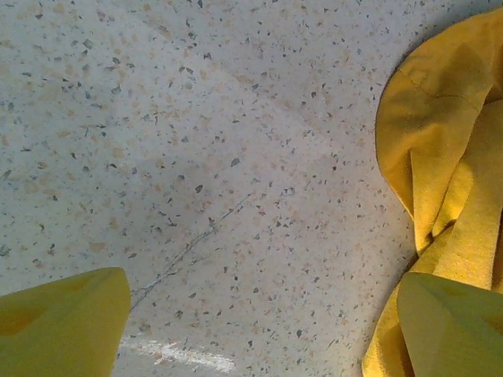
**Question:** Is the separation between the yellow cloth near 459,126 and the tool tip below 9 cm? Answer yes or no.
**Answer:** No

